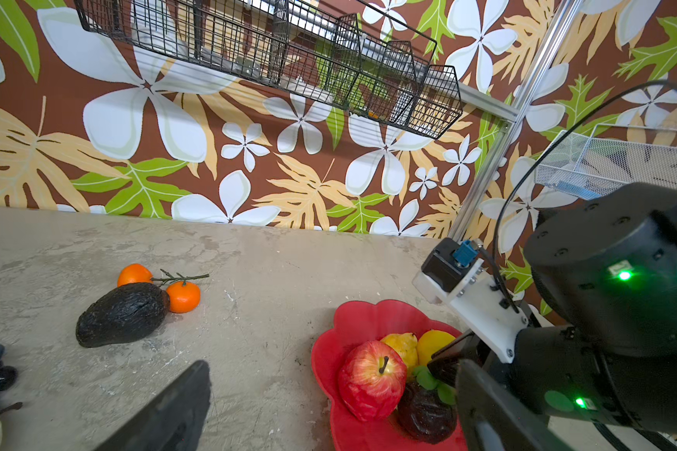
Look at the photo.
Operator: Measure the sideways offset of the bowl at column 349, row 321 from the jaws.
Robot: right 26 mm
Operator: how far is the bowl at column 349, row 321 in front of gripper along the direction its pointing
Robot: 204 mm
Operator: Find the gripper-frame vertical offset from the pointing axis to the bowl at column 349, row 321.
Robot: down 177 mm
